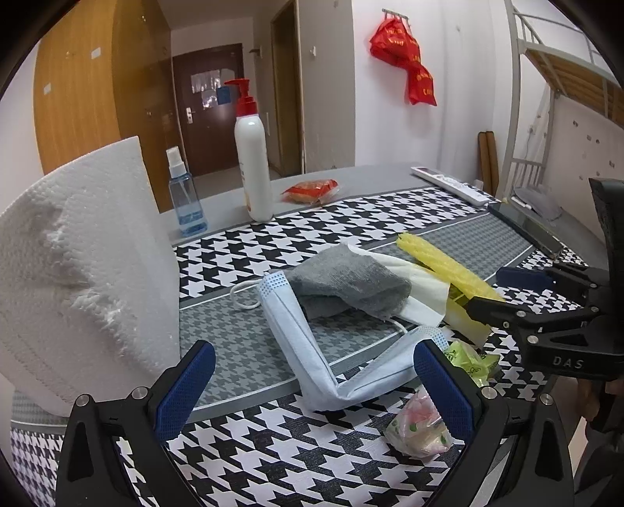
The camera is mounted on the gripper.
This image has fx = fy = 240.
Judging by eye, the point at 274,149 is 273.7 cm from the camera.
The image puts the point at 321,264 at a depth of 17.9 cm.
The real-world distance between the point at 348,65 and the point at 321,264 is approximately 140.7 cm.
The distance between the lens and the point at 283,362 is 16.4 cm.
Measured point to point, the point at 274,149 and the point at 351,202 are 282.6 cm apart.
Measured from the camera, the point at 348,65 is 97.1 cm away.
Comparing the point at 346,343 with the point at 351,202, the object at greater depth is the point at 351,202.
